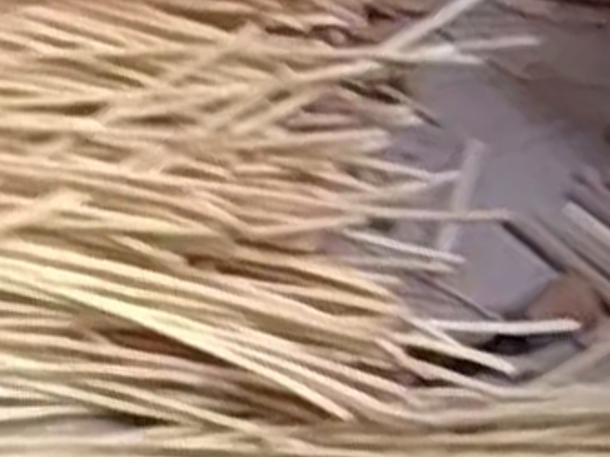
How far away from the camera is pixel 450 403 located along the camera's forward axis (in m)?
0.854

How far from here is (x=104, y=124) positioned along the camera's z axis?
89.9 cm

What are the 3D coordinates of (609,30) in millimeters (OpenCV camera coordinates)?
(216, -141, 998)

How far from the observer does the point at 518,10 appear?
1.029 meters

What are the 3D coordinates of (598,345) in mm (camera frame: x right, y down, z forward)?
(184, 73, 891)

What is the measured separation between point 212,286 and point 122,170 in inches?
3.60

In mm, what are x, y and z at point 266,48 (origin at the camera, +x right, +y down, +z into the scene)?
(-24, -113, 896)

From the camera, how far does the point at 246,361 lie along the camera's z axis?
2.844 feet

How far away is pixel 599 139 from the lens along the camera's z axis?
97.8 centimetres

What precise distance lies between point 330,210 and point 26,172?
0.648 feet

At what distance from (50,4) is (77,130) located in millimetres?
98

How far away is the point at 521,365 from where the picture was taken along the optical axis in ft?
2.935

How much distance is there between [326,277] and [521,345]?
131 mm

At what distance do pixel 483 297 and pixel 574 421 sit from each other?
0.125m

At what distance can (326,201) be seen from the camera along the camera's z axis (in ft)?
2.865

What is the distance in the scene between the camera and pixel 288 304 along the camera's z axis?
0.873 metres

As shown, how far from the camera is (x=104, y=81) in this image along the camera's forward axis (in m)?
0.936

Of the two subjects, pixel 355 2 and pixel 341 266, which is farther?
pixel 355 2

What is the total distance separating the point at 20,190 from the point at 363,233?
8.55 inches

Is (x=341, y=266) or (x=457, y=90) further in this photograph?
(x=457, y=90)
